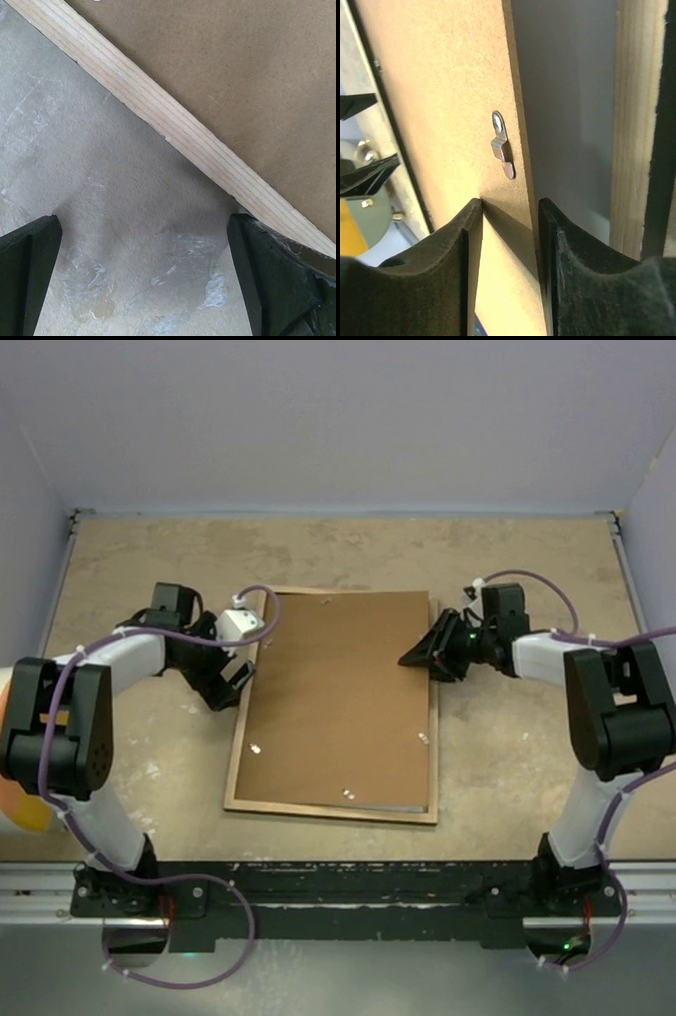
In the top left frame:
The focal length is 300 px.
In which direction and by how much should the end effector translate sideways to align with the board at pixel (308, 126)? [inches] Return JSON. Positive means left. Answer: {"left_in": -2.8}
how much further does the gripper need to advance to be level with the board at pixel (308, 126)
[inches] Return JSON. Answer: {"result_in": 0.8}
